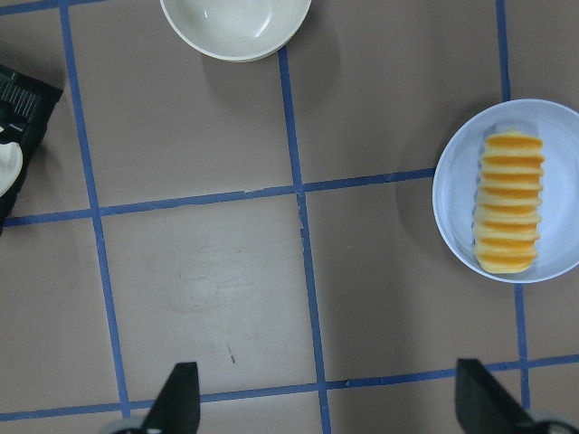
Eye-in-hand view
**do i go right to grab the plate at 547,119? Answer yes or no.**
yes

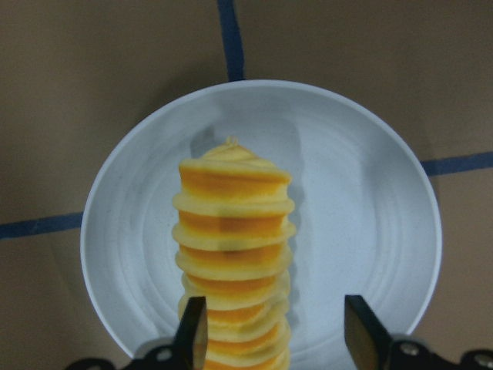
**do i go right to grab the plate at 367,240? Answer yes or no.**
yes

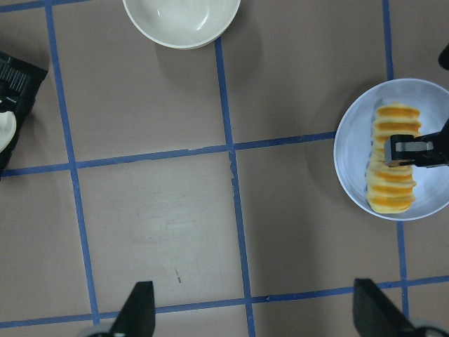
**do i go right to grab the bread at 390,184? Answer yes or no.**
yes

